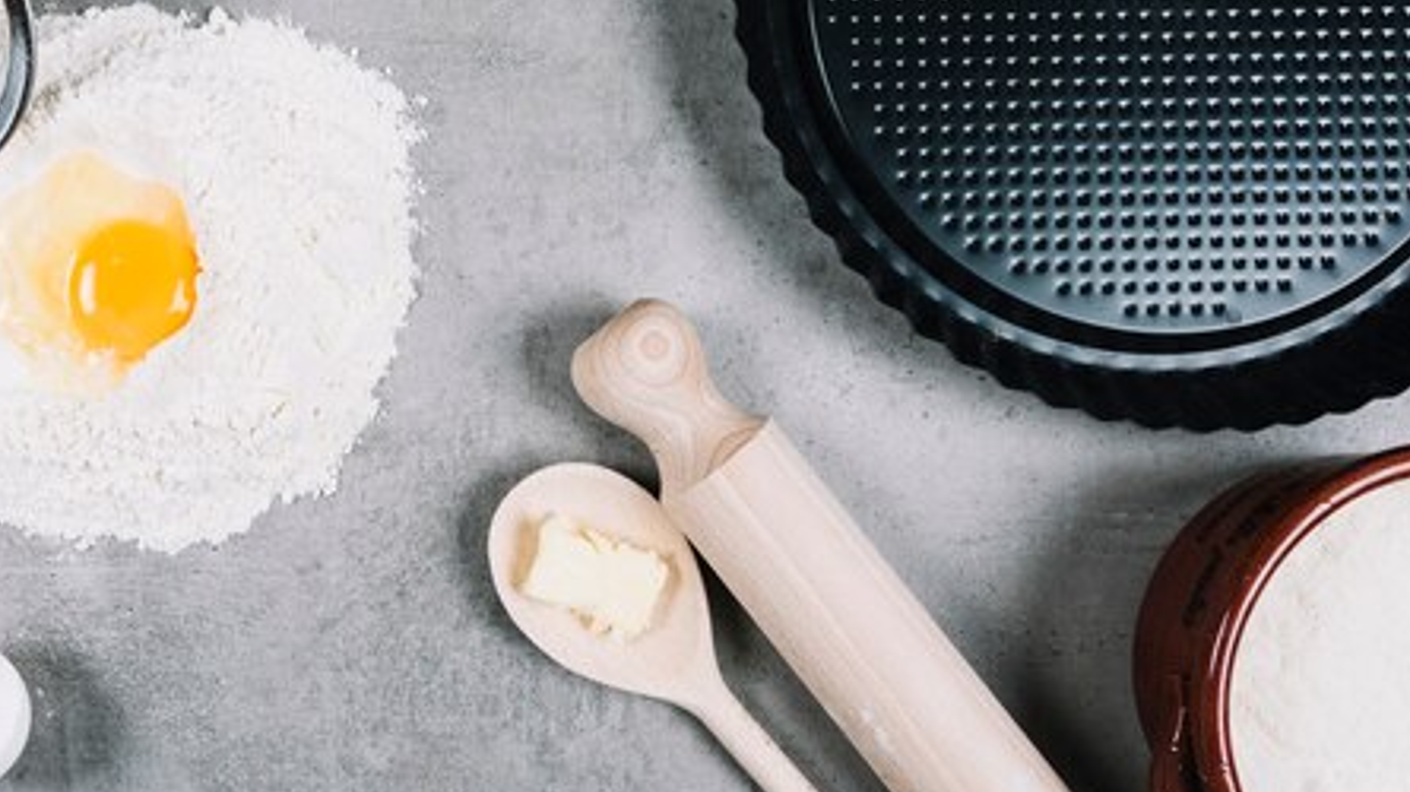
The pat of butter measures 0.8 inches across.
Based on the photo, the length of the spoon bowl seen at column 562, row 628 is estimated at 2.7 inches.
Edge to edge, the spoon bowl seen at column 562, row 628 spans 1.8 inches.
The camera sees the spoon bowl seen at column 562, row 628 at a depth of 23.0 inches.
